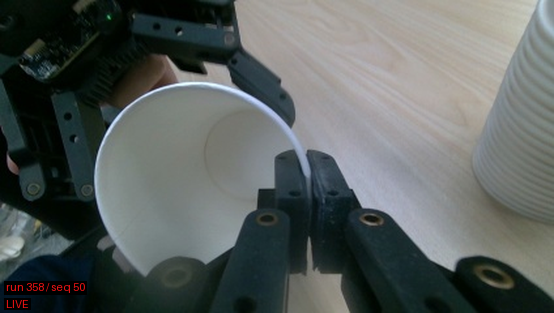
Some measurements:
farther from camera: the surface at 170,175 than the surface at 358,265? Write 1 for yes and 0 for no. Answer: 1
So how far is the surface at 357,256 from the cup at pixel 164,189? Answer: 82 mm.
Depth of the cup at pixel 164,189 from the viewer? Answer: 116 mm.
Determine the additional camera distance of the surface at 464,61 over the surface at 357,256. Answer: 164 mm.
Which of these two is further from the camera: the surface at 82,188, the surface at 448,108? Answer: The surface at 448,108.
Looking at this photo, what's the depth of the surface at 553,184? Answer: 126 mm.
